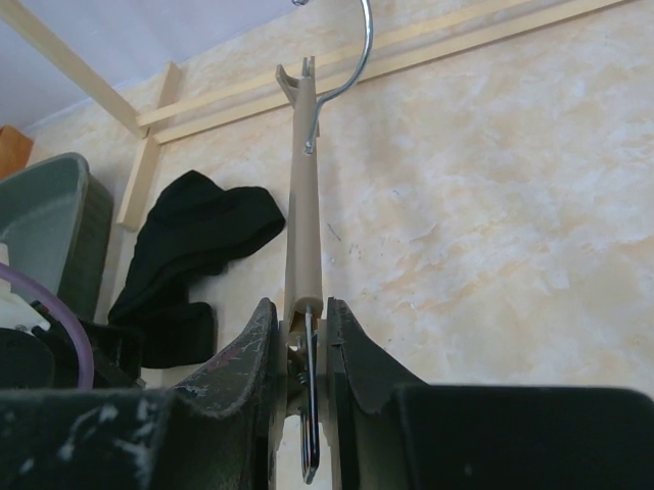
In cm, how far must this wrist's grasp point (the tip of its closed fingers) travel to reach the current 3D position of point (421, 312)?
20.7

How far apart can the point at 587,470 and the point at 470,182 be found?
0.364 meters

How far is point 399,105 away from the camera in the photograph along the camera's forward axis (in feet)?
1.458

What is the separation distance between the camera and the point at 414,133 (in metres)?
0.421

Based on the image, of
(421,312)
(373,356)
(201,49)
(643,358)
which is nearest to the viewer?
(373,356)

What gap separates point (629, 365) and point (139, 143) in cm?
55.4

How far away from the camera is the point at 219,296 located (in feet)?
1.392

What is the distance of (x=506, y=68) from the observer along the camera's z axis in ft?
1.352

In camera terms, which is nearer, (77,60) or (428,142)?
(428,142)

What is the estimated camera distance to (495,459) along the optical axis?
31mm

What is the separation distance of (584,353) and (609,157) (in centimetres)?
15.4

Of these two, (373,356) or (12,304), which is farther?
(12,304)

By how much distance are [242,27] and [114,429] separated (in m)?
0.682

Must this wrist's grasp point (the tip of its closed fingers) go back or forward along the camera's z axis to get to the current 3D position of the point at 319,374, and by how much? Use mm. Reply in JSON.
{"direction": "back", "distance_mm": 23}

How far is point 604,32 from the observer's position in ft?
1.271

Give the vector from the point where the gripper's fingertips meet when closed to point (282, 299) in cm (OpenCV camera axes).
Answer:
(-3.4, 2.7, 24.6)

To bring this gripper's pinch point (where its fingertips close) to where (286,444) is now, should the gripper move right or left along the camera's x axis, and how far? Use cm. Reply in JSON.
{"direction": "left", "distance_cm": 2.5}

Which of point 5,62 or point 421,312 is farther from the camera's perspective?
point 5,62

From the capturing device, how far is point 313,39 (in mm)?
555

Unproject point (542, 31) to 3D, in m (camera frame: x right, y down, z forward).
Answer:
(0.203, -0.202, 0.415)

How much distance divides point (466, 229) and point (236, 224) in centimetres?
21.0

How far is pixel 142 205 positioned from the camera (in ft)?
1.741

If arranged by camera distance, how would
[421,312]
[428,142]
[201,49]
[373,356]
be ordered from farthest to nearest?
1. [201,49]
2. [428,142]
3. [421,312]
4. [373,356]

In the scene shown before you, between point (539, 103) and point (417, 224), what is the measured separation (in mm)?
150

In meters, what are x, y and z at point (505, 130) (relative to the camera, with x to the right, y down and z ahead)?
(0.154, -0.099, 0.382)

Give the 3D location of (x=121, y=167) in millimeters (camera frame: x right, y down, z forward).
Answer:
(-280, -105, 596)

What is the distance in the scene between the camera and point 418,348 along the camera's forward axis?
0.327m
